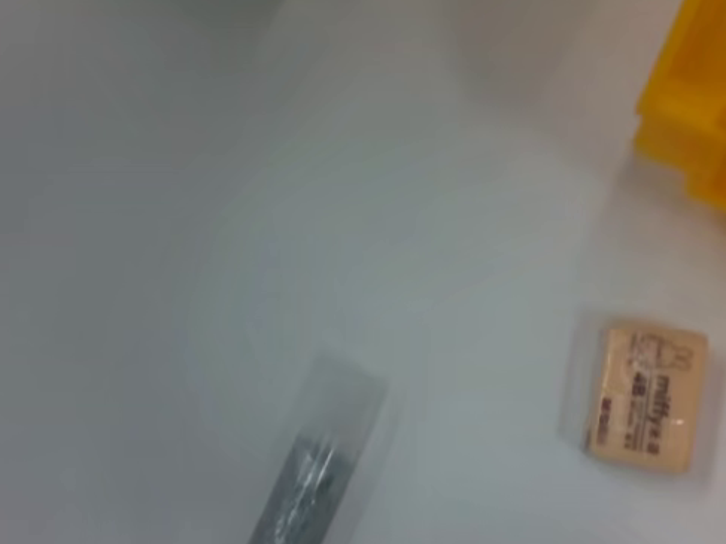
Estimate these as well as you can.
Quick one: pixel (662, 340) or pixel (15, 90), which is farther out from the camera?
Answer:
Pixel (15, 90) is the farther one.
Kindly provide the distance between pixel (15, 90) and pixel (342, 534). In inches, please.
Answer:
It's about 5.8 in.
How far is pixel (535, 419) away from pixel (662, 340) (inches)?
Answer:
1.3 in or so.
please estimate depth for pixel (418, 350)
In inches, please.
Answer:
About 8.6 in.
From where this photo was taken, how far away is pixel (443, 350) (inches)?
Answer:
Around 8.6 in.
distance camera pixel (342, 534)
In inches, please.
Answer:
Roughly 8.3 in from the viewpoint.
